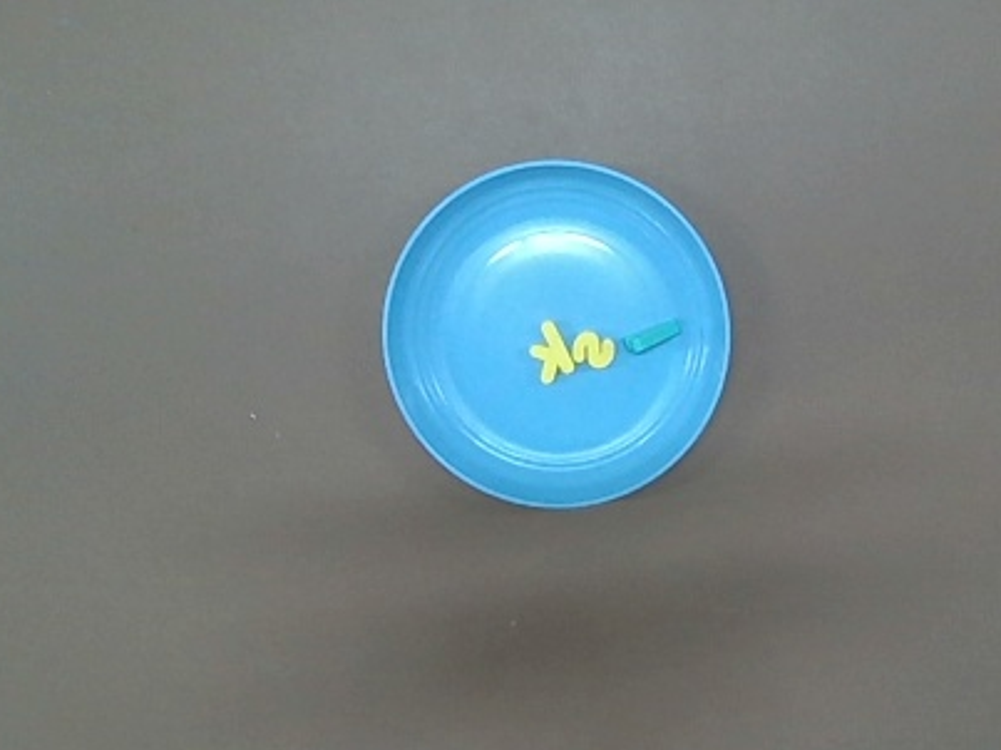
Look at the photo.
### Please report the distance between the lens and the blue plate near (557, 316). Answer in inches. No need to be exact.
The blue plate near (557, 316) sits about 22 inches away.

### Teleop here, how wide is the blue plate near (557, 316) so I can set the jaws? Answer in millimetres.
Maybe 196 millimetres.

